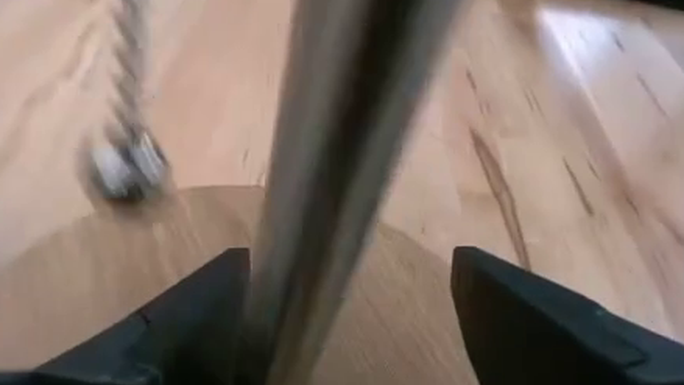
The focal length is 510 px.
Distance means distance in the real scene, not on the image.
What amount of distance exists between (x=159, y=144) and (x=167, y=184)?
0.03m

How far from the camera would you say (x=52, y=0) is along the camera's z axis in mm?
241

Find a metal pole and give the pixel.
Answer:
(348, 133)

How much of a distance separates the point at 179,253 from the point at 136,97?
9.1 cm

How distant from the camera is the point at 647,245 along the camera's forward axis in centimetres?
20.6

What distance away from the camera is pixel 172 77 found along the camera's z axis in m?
0.22

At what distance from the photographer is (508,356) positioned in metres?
0.08

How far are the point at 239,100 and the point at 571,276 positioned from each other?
14.7 centimetres

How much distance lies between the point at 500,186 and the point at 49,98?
0.19 metres

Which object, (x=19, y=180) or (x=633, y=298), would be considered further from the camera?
(x=633, y=298)

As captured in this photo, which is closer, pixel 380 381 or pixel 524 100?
pixel 380 381

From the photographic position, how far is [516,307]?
8.1cm

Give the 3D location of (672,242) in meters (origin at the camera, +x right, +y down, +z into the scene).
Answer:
(0.132, 0.020, 0.211)

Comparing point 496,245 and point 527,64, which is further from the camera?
point 527,64

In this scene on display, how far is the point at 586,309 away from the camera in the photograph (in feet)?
0.25

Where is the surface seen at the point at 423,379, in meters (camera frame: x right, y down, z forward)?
(0.021, 0.050, 0.137)

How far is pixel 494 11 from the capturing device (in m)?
0.34

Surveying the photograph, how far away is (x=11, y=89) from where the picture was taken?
19.0cm
